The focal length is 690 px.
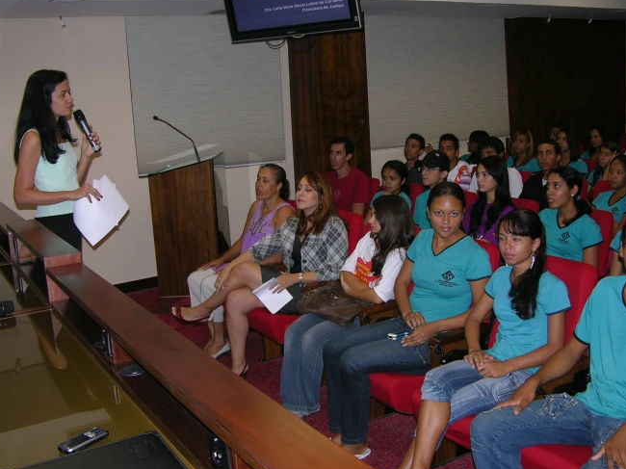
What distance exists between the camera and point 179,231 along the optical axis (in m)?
5.28

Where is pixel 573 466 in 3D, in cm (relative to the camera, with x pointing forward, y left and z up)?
(211, -80, -71)

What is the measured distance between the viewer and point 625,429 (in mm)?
2045

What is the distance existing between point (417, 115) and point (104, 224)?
5.19 meters

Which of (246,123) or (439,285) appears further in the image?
(246,123)

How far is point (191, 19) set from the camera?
6.05 metres

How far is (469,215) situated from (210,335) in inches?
75.1

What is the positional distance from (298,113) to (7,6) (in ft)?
8.49

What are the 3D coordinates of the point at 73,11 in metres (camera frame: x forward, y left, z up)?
(5.27, 1.83, 1.71)

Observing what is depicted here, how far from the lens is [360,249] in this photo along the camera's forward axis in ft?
11.4

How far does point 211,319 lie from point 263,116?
2857 millimetres

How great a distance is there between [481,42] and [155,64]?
13.0 feet

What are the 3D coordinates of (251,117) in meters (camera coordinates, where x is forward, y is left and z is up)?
(6.46, 0.57, 1.09)

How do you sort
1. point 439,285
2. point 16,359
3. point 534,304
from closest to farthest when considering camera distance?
point 16,359
point 534,304
point 439,285

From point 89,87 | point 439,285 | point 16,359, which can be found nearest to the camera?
point 16,359

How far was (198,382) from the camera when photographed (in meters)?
1.62

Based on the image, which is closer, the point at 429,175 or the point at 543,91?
the point at 429,175

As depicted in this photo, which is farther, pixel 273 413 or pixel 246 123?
pixel 246 123

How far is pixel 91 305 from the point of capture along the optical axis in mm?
2183

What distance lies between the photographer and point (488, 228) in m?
4.01

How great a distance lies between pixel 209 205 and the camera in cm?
524

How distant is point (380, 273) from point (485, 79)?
214 inches

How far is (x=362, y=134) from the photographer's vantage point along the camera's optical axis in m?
6.50
